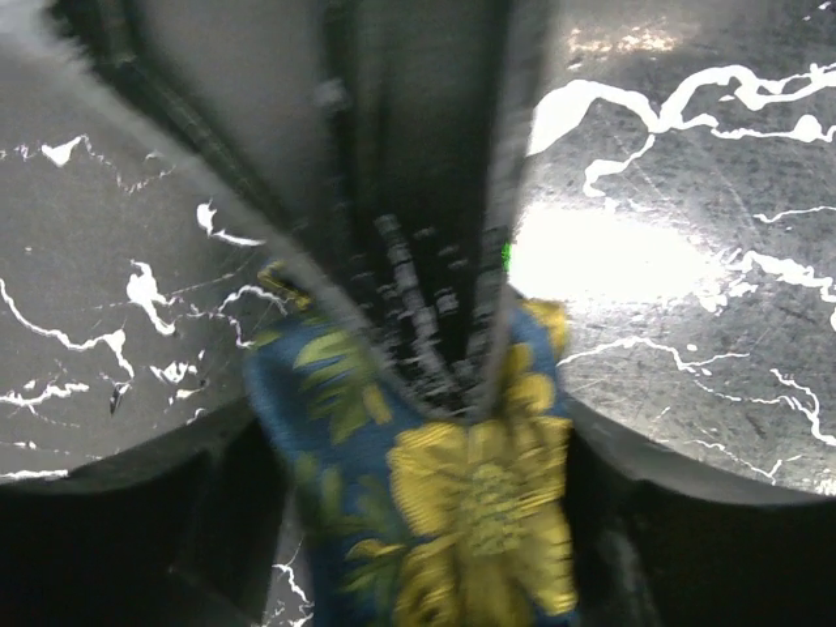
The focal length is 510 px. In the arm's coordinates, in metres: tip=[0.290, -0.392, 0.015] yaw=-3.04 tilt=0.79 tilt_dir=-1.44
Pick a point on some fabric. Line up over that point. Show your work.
Fabric: at (434, 521)
Going straight down, the gripper lands at: (413, 384)
Gap right in the image ~ 0.006 m
Gap up in the image ~ -0.011 m
Image right, in the arm's axes = (cos(yaw), sin(yaw)) = (cos(-3.04), sin(-3.04)) = (-0.995, -0.101)
Image up, in the arm's axes = (-sin(yaw), cos(yaw)) = (0.101, -0.995)
Move = gap right * image right + gap up * image up = 0.006 * (-0.995, -0.101) + (-0.011) * (0.101, -0.995) = (-0.007, 0.010) m
Target = tip + move = (0.290, -0.392) + (-0.007, 0.010) = (0.283, -0.382) m
Distance to move = sqrt((-0.007)**2 + 0.010**2) = 0.012 m
Lined up already (within 0.02 m)? 0.012 < 0.02, so yes
